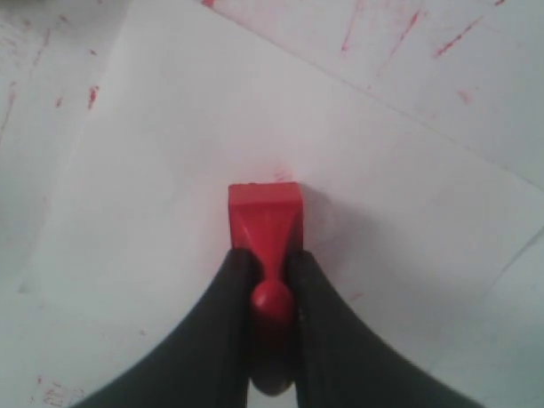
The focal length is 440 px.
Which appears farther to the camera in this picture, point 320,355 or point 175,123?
point 175,123

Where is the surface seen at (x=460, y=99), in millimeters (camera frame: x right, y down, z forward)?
(50, -28, 115)

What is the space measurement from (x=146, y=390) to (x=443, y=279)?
0.098 meters

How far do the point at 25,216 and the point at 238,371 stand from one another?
7.8 centimetres

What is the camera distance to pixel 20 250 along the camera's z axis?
12.7 cm

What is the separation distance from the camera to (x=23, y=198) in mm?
120

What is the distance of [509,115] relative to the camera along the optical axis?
0.117m

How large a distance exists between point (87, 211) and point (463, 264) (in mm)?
110

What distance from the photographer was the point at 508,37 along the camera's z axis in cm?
11.1

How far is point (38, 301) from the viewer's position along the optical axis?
0.436 feet

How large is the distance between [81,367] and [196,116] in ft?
0.289

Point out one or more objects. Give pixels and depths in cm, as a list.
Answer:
- red stamp (265, 213): 10.5 cm
- white paper (163, 162): 12.0 cm

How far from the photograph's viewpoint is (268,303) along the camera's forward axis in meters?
0.095

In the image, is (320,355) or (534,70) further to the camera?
(534,70)

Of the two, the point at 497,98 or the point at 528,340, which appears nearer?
the point at 497,98

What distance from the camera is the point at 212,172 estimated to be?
0.121 metres

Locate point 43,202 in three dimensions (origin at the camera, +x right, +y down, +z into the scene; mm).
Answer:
(-63, -1, 121)

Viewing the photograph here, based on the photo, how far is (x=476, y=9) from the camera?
0.358 feet
